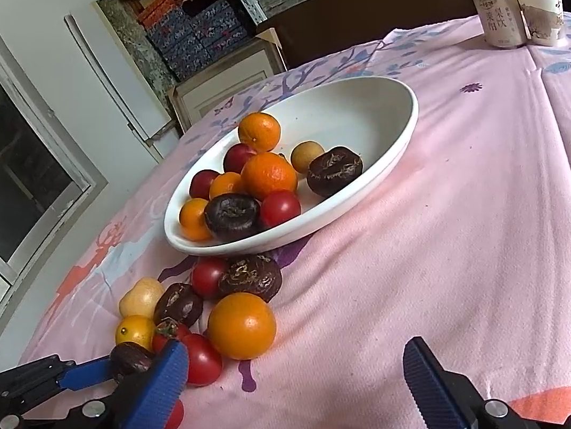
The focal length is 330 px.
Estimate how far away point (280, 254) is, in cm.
23.4
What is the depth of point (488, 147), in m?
0.203
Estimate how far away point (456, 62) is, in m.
0.334
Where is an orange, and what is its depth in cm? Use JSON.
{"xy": [242, 326], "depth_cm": 16.2}
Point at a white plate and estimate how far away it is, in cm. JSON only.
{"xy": [370, 114], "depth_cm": 29.7}
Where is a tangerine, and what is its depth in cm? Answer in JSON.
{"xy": [266, 172], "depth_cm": 23.7}
